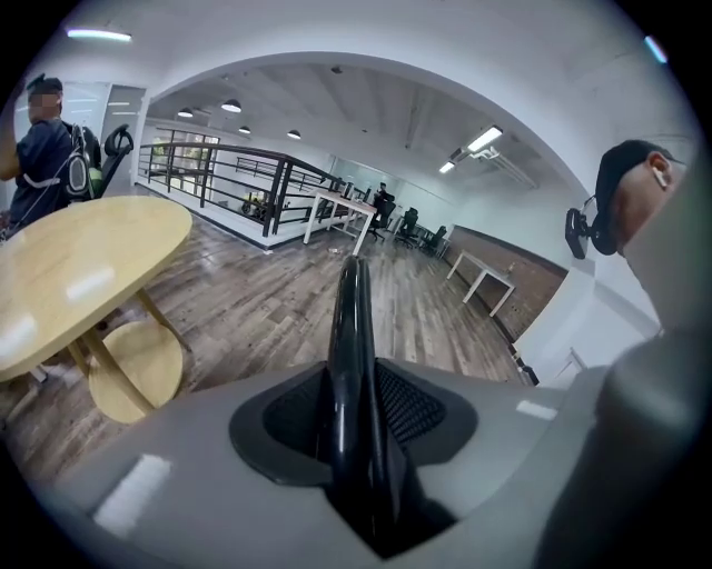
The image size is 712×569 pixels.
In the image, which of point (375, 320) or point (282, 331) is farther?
point (375, 320)

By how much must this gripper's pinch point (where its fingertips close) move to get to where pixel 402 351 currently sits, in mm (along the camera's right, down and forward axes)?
(387, 505, 1083)

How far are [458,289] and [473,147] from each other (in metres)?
3.061

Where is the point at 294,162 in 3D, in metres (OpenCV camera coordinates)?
(-0.598, -1.243, 1.527)

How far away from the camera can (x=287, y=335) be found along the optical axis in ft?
3.172

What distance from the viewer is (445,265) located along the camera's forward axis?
5.149 metres

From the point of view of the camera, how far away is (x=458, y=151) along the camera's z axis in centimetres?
296.4

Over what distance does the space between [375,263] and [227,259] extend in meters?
1.996

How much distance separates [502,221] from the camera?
305.9 cm

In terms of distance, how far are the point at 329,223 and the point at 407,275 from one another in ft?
5.892

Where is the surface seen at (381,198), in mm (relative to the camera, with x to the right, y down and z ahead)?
(722, -1914, 3700)

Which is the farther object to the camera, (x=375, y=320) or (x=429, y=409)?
(x=375, y=320)

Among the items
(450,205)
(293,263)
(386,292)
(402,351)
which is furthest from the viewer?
(450,205)

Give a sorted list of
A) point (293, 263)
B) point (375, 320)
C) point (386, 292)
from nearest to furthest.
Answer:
1. point (375, 320)
2. point (293, 263)
3. point (386, 292)

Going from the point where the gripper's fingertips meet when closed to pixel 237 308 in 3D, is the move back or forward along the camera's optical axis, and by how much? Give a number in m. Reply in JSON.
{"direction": "forward", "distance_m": 0.857}

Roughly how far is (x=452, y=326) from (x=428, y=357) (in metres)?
0.835

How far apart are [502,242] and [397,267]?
260.2cm

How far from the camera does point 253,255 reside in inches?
60.87

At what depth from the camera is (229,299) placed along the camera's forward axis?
0.992 metres

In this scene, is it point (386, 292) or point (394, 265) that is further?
point (394, 265)

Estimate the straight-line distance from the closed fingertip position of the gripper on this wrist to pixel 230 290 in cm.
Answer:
129.1

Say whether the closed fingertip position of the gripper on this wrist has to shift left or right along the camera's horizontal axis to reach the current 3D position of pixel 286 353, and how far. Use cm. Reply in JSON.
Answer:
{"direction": "left", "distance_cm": 36.4}

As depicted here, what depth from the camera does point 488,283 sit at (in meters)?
3.024

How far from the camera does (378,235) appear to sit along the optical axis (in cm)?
435.9

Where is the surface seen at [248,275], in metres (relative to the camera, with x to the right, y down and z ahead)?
(-0.854, -0.034, 1.283)

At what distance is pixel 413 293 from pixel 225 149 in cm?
303.5

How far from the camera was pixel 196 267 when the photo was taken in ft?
3.543
